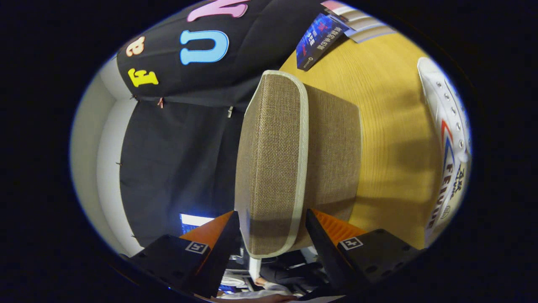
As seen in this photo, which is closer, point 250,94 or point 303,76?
point 303,76

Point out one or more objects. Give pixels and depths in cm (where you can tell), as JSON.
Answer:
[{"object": "lid", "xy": [273, 163], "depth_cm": 13.5}, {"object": "shoe", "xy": [447, 143]}, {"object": "box", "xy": [332, 159], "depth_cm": 18.2}, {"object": "table", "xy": [391, 138]}]

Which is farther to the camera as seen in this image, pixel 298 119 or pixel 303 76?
pixel 303 76

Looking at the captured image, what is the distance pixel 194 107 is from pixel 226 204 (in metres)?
1.017

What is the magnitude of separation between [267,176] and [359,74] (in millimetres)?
303

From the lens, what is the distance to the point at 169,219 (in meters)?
0.822

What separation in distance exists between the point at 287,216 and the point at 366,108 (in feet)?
0.814

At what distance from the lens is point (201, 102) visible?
1.032 m

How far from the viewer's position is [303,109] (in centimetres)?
14.7

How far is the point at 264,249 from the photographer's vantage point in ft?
0.424

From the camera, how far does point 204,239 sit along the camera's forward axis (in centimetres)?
7.9

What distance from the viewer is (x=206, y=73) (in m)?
0.709

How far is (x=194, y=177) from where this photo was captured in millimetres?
983

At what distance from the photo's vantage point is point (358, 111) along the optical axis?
215 mm

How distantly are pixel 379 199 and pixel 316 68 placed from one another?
446mm

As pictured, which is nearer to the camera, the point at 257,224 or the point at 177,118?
the point at 257,224

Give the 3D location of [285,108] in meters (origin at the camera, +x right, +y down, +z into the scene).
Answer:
(0.014, -0.059, 0.141)

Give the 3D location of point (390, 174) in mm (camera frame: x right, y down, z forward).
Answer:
(181, 30, 153)
